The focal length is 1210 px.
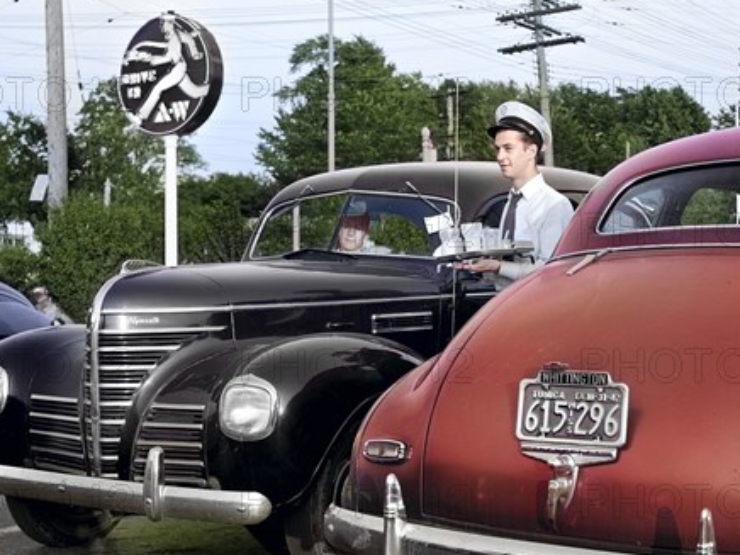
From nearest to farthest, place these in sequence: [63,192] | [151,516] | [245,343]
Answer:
[151,516]
[245,343]
[63,192]

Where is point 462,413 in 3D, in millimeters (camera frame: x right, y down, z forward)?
(298, 437, 3883)

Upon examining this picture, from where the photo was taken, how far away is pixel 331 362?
519 centimetres

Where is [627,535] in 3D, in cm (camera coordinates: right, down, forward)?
(74, 74, 343)

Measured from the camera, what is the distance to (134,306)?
5.68 meters

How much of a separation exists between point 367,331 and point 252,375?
1.24m

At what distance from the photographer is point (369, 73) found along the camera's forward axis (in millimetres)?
51706

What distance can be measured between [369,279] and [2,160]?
2470 cm

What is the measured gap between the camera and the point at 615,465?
11.4 feet

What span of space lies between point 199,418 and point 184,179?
60.9 metres

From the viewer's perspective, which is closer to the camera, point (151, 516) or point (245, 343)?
point (151, 516)

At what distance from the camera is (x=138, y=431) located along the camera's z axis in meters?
5.39

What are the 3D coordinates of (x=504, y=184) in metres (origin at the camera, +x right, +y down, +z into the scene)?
(0.72, -0.50, 6.48)

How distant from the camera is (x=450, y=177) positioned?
6503 mm

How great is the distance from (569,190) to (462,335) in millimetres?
2674

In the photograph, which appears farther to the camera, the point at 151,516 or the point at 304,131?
the point at 304,131

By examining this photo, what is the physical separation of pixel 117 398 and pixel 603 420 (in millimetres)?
2760

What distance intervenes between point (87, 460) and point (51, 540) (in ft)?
3.09

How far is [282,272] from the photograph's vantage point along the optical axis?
245 inches

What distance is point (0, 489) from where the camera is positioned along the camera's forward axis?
5.47m

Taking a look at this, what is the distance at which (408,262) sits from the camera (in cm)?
640

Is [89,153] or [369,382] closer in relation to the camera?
[369,382]

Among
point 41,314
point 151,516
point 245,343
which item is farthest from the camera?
point 41,314
